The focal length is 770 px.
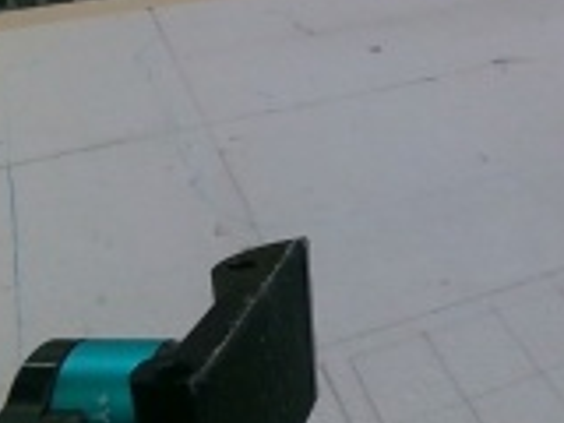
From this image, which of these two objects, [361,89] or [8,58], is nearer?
[361,89]

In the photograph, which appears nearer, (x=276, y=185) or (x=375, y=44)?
(x=276, y=185)

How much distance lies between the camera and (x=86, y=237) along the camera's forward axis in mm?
246

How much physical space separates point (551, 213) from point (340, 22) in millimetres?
175

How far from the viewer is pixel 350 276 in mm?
213

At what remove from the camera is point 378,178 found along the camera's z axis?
252 millimetres

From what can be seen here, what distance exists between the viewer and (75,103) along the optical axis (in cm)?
32.1

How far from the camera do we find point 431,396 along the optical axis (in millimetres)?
173

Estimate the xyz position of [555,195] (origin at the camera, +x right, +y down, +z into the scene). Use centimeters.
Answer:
(8.6, -0.6, 23.2)

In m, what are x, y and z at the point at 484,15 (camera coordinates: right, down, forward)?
(0.097, -0.094, 0.360)

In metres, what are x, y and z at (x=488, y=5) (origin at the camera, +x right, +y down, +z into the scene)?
(0.101, -0.102, 0.371)

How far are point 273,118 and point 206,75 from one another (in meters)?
0.050

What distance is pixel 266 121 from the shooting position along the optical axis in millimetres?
293

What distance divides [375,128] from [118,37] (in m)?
0.148

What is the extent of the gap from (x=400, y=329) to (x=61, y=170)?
0.140m

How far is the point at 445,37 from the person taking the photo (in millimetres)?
343

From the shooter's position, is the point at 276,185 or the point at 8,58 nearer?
the point at 276,185

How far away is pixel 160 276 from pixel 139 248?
0.017m

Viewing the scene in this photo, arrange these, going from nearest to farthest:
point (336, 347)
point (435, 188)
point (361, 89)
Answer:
point (336, 347), point (435, 188), point (361, 89)

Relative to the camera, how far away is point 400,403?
173 mm

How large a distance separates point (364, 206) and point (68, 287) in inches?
3.40

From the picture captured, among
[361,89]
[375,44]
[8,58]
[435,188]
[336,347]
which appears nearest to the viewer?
[336,347]

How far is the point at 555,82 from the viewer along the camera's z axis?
29.5 centimetres
